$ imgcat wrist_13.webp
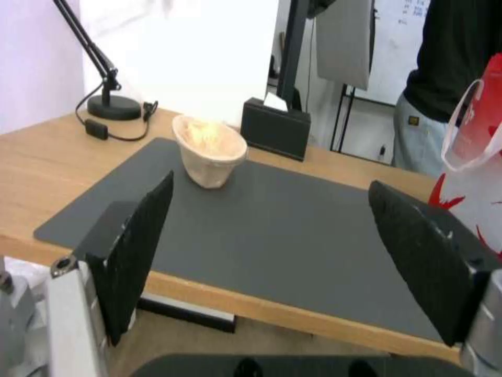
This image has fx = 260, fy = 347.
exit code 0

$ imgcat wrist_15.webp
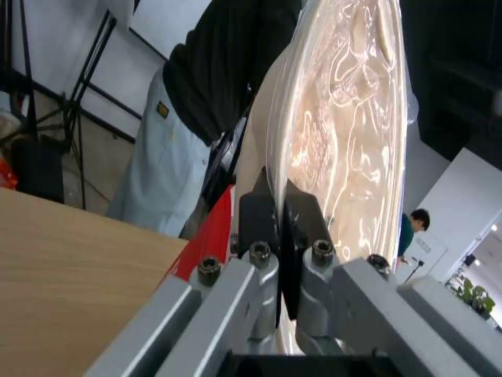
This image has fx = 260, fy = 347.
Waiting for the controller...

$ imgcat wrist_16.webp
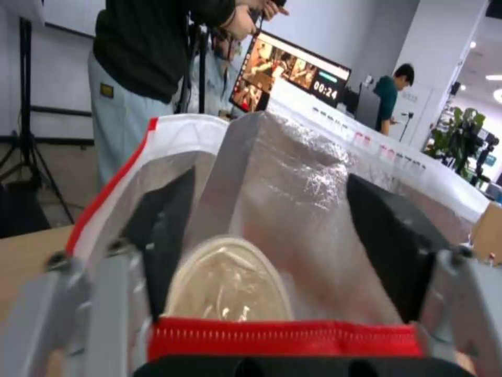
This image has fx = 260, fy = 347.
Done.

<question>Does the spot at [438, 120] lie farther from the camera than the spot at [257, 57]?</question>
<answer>yes</answer>
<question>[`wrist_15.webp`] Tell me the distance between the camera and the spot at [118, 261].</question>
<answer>0.494 metres</answer>
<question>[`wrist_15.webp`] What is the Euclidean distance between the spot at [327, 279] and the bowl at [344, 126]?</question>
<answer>0.116 metres</answer>
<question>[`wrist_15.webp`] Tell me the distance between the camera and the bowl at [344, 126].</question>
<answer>0.182 metres</answer>
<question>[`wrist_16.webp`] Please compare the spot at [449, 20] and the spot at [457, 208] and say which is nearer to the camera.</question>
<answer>the spot at [457, 208]</answer>
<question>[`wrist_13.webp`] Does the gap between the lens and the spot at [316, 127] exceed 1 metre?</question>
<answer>yes</answer>
